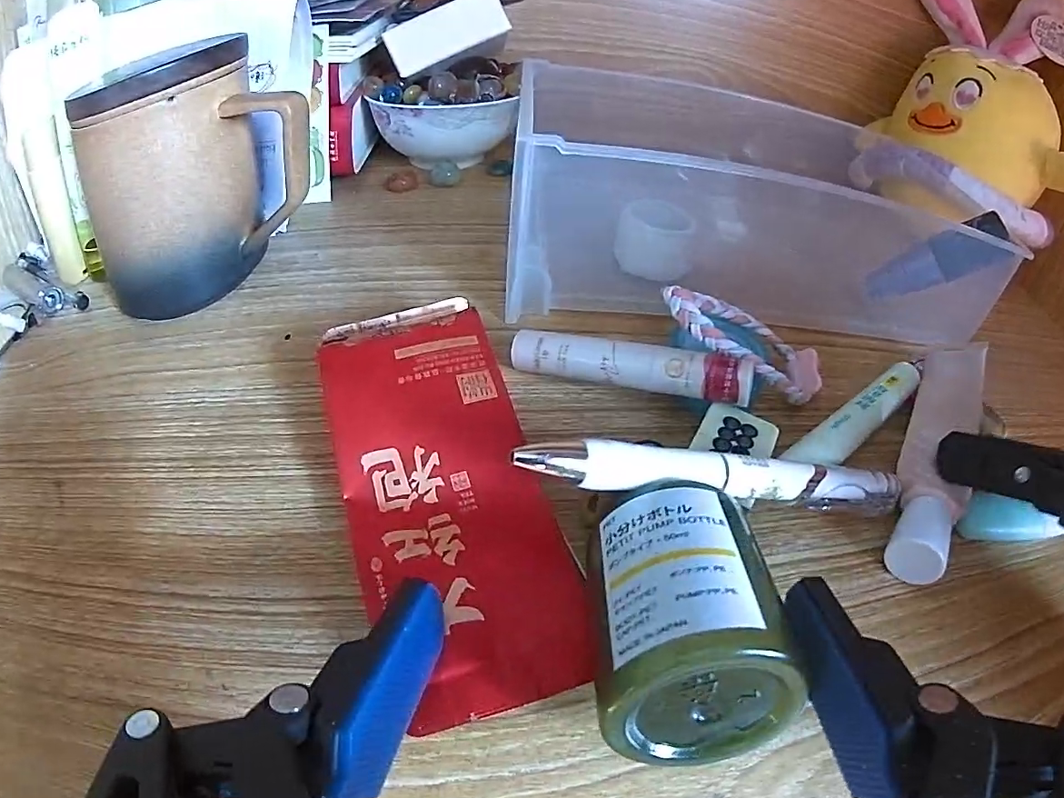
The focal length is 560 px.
(1) After rotating the image a quarter turn to the right, would the brown cup sit below or above the green bottle at [698, 676]?
Solution: Above.
(2) If the green bottle at [698, 676] drifted to the right in the image and the brown cup didn't move, would the two get closer horizontally?
Solution: No.
(3) Suppose someone insists the green bottle at [698, 676] is not closer to the camera than the brown cup. Are they wrong or right?
Solution: Wrong.
(4) If the brown cup and the green bottle at [698, 676] swapped places, would the brown cup look smaller to the camera afterward?
Solution: No.
